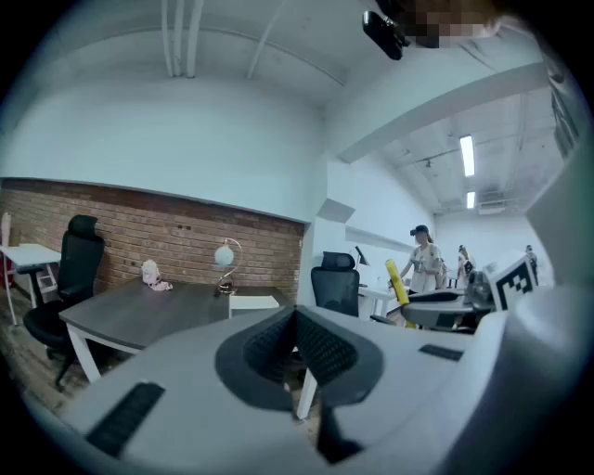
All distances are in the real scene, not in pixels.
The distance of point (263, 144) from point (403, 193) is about 2.99 metres.
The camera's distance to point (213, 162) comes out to 0.95 metres.
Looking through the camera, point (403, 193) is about 2.56 metres away.
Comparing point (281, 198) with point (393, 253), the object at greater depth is point (393, 253).
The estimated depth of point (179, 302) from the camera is 0.59 metres.
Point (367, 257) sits 1.96 metres from the camera.
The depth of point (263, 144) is 1.16 metres.
